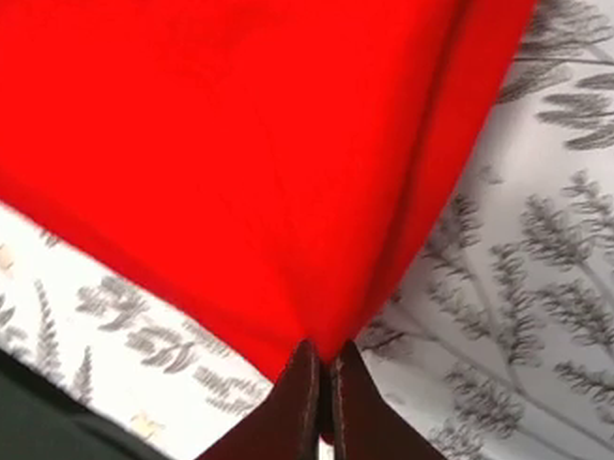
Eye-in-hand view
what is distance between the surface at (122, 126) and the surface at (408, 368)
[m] 0.086m
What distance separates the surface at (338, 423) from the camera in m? 0.098m
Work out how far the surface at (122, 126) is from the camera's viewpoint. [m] 0.172m
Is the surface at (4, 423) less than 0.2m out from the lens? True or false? false
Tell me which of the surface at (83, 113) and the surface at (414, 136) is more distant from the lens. the surface at (83, 113)
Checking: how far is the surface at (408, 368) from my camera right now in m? 0.168m
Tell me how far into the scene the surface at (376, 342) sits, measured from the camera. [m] 0.170m
